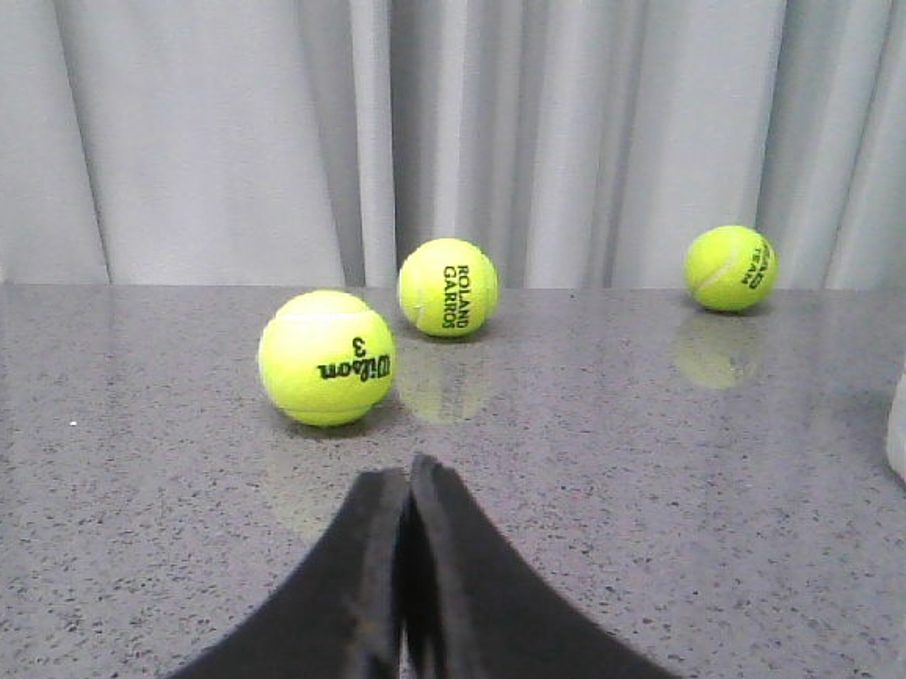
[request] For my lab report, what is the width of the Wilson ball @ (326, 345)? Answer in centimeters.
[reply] 6.5 cm
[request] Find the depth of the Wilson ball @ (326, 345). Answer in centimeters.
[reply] 35.5 cm
